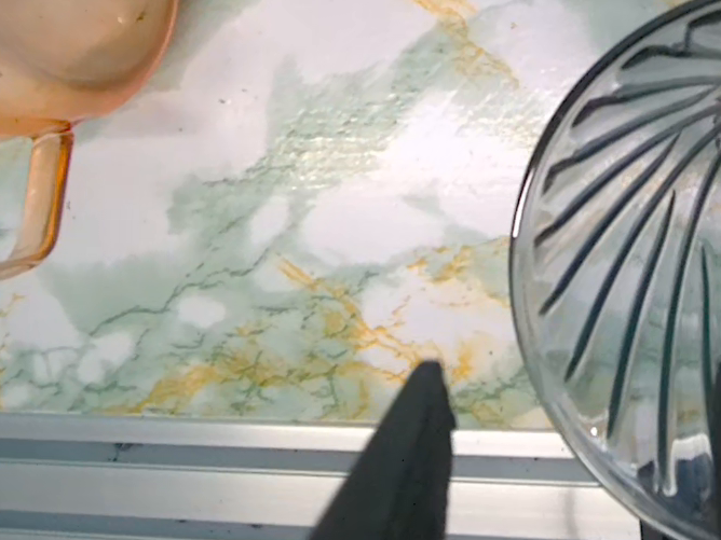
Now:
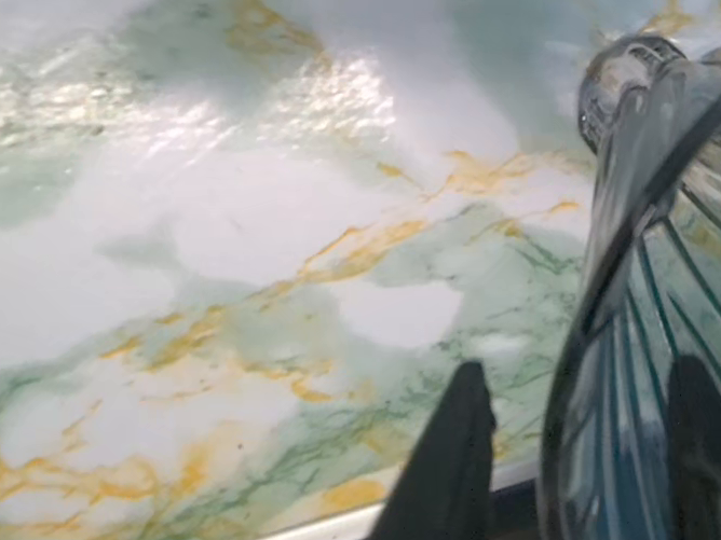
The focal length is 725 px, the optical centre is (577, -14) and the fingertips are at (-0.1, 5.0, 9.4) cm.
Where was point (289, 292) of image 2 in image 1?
[510, 245]
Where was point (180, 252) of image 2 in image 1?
[443, 204]
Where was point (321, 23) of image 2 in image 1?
[508, 54]
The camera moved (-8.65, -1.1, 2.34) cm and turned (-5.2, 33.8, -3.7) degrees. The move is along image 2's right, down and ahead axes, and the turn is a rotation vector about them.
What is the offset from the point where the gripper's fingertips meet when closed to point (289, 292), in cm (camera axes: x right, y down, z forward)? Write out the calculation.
Same point in image 1: (510, 245)
Lens distortion: small
Corrected for the turn = (510, 245) rotated by (5.2, -33.8, 3.7) degrees = (-21, 211)
Parallax in x = -21 − 289 = -310 px
Pixels from centre = -21 − 577 = -598 px
Depth = (focal length × move right − pixels from centre × move ahead) / parallax = (725 × (-8.65) − (-598) × 2.34) / (-310) = (-6271.25 − (-1399.32)) / (-310) = -4871.93 / (-310) = 15.7 cm
Right of the camera ≈ -6.3 cm
Down from the camera ≈ 6.3 cm
From the fingertips = (right, down, depth) − fingertips = (-6.3, 6.3, 15.7) − (-0.1, 5.0, 9.4) = (-6.2, 1.3, 6.3) cm
Between the fingers? no
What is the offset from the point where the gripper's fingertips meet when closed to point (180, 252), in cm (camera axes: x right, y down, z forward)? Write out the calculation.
Same point in image 1: (443, 204)
Lens distortion: small
Corrected for the turn = (443, 204) rotated by (5.2, -33.8, 3.7) degrees = (-136, 170)
Parallax in x = -136 − 180 = -316 px
Pixels from centre = -136 − 577 = -713 px
Depth = (focal length × move right − pixels from centre × move ahead) / parallax = (725 × (-8.65) − (-713) × 2.34) / (-316) = (-6271.25 − (-1668.42)) / (-316) = -4602.83 / (-316) = 14.6 cm
Right of the camera ≈ -8.1 cm
Down from the camera ≈ 5.1 cm
From the fingertips = (right, down, depth) − fingertips = (-8.1, 5.1, 14.6) − (-0.1, 5.0, 9.4) = (-8.0, 0.1, 5.2) cm
Between the fingers? no
